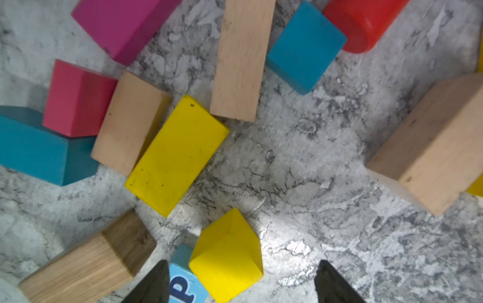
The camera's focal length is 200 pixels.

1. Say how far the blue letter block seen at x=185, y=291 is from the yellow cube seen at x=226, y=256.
around 4.1 centimeters
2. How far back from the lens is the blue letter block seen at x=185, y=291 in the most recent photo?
around 11.7 centimeters
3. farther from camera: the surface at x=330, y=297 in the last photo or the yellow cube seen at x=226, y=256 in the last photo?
the yellow cube seen at x=226, y=256 in the last photo
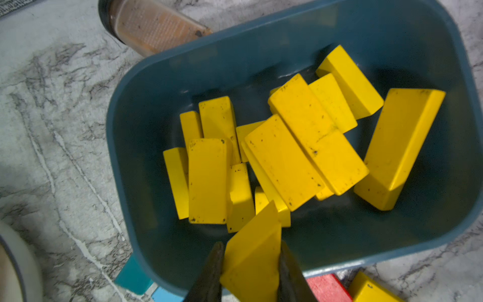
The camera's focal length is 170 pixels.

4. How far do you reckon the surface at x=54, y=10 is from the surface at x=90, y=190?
around 18.5 centimeters
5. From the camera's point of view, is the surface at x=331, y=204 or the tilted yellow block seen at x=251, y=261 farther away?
the surface at x=331, y=204
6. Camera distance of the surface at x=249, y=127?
around 14.2 centimeters
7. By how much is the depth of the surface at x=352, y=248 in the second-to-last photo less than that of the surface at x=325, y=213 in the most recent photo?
3.0 centimeters
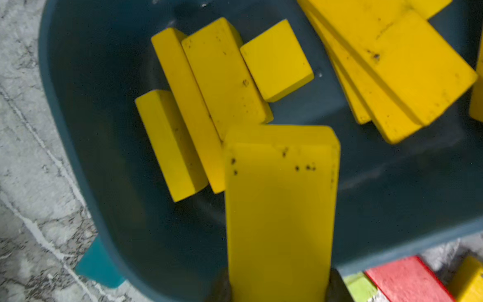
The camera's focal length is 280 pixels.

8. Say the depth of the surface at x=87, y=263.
around 17.9 centimeters
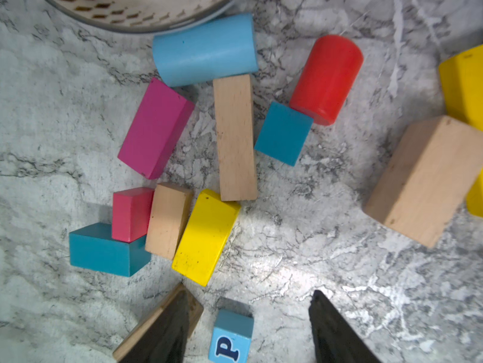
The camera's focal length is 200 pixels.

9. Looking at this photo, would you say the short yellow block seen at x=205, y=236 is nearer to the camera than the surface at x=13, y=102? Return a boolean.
true
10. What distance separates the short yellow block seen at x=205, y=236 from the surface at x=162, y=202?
around 3.9 centimeters
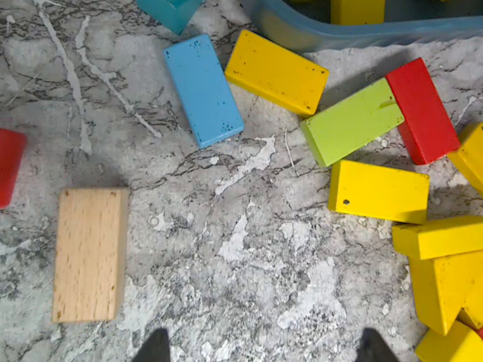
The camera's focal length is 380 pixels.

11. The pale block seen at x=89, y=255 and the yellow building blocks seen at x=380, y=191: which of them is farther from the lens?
the yellow building blocks
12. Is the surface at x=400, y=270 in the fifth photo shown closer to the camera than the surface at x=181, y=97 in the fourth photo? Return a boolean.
false
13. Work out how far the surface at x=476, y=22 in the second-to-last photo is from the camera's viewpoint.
around 11.4 centimeters
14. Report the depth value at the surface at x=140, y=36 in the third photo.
around 16.9 centimeters
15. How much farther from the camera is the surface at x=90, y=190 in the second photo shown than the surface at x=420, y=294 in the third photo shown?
3.6 centimeters
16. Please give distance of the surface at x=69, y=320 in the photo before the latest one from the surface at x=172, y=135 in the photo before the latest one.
around 19.4 centimeters
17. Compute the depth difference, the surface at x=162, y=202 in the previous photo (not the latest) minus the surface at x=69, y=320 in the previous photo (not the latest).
around -4.3 centimeters
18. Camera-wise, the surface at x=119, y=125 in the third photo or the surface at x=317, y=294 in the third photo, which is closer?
the surface at x=317, y=294 in the third photo
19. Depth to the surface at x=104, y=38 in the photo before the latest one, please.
around 15.3 centimeters
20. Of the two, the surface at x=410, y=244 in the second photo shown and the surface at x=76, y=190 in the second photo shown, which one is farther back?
the surface at x=76, y=190 in the second photo shown
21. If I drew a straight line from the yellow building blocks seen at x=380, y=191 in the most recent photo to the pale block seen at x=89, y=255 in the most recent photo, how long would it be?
around 16.2 centimeters
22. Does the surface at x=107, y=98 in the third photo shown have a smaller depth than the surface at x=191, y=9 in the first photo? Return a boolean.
false
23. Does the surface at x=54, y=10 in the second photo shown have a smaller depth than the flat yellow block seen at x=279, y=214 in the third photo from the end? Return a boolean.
false
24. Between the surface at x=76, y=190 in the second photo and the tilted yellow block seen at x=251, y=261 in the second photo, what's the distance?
around 21.8 centimeters
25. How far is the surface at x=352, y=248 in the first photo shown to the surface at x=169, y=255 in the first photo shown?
around 12.1 centimeters
